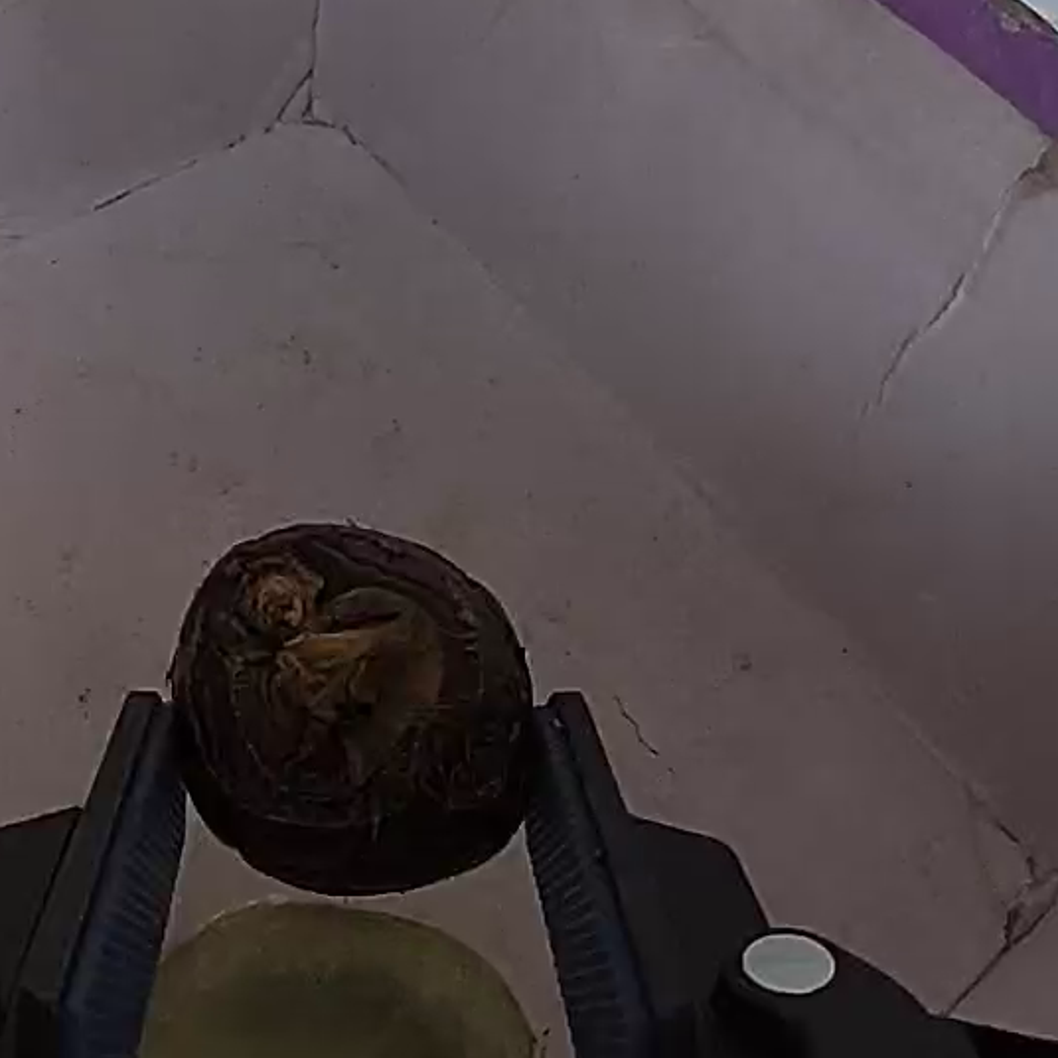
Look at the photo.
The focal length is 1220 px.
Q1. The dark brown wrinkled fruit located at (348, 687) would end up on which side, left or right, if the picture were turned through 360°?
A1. left

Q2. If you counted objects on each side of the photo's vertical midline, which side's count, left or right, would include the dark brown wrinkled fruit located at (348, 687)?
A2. left

